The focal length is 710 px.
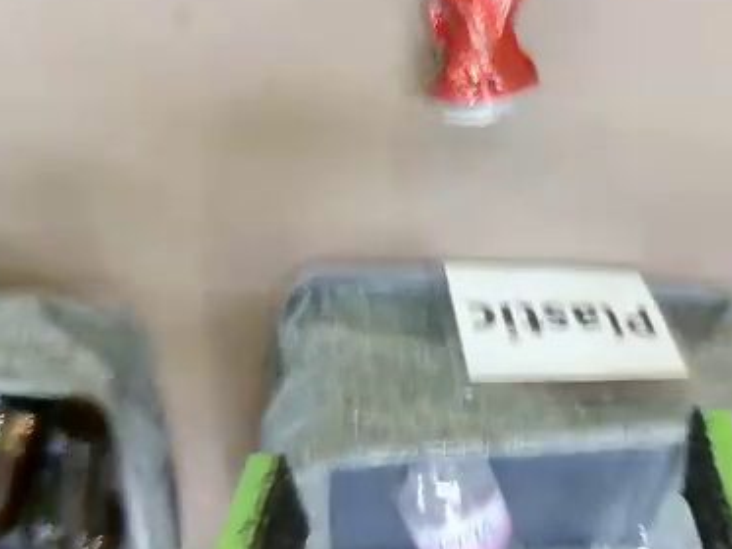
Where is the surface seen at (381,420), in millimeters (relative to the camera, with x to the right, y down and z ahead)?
(5, 54, 259)

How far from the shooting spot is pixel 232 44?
29.6cm

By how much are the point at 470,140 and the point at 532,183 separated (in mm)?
39

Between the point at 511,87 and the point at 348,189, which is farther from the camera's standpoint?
the point at 348,189

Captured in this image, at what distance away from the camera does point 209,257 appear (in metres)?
0.333

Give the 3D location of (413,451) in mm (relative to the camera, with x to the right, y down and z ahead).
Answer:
(16, 62, 242)

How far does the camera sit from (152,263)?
1.086ft

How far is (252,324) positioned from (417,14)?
6.57 inches

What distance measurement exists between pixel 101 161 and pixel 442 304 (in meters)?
0.172

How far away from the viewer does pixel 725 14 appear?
313 mm

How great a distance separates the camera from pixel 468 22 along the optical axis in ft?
0.867

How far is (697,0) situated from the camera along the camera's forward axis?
309mm

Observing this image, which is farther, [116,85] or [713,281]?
[713,281]

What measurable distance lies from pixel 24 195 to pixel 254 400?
0.156m

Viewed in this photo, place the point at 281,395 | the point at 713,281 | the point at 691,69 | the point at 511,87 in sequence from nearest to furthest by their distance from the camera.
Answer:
the point at 511,87, the point at 281,395, the point at 691,69, the point at 713,281

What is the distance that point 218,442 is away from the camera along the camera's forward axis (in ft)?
1.232

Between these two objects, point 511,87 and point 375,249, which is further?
point 375,249

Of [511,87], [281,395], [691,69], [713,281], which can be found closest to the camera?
[511,87]

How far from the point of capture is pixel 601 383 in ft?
0.966

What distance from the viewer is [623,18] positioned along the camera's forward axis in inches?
12.20

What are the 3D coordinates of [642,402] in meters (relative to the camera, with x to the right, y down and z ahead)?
(0.116, 0.055, 0.281)

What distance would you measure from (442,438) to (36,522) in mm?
196

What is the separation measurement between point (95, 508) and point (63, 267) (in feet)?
0.375
